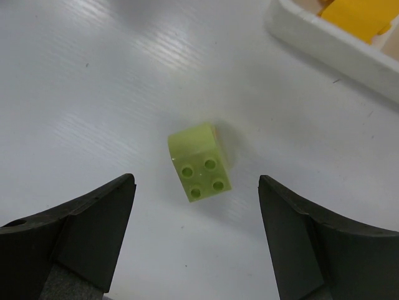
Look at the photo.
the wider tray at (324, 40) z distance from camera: 14 centimeters
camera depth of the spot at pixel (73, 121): 24 centimeters
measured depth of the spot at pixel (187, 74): 22 centimeters
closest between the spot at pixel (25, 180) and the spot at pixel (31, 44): the spot at pixel (31, 44)
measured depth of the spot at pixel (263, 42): 21 centimeters
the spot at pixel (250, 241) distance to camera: 27 centimeters
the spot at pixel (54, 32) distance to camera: 21 centimeters
